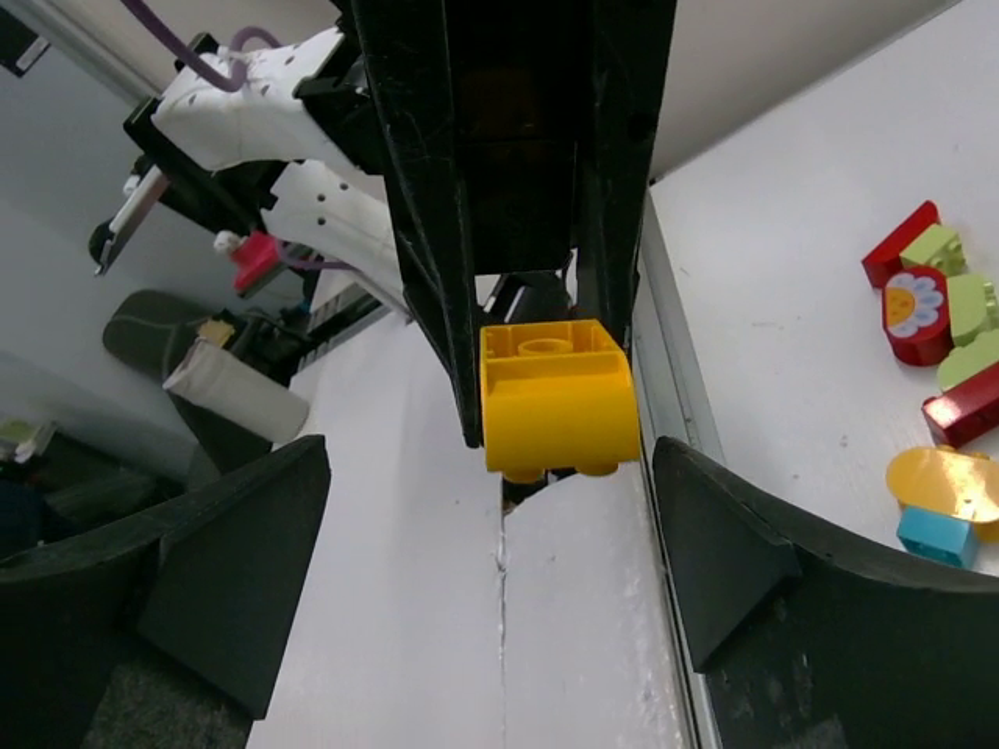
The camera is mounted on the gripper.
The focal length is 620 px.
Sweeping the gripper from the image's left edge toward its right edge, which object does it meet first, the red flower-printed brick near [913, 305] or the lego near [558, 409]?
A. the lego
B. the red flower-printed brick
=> A. the lego
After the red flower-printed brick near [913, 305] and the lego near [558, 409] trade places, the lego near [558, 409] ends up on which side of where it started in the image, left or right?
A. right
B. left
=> A. right
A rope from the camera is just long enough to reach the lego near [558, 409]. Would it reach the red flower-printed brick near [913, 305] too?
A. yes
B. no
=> B. no
